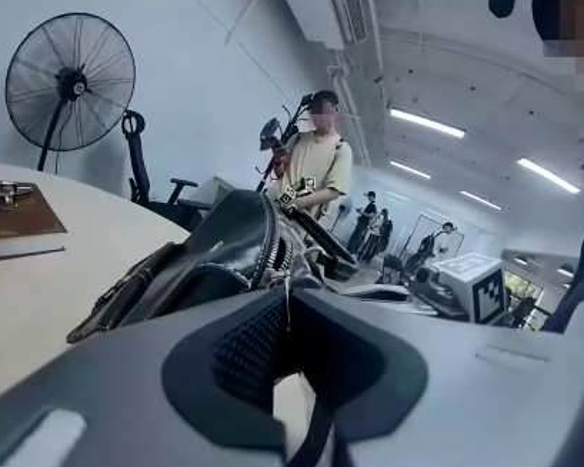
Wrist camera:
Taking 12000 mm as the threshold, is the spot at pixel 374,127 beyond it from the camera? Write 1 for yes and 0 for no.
0

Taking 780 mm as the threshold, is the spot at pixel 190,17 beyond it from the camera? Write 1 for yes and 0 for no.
1

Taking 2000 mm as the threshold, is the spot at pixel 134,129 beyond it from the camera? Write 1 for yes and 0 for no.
0

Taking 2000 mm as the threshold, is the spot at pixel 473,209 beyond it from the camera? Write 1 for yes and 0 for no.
1

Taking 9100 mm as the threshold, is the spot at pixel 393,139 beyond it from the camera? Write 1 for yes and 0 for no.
0

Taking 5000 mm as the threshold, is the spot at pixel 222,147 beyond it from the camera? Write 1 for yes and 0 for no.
0

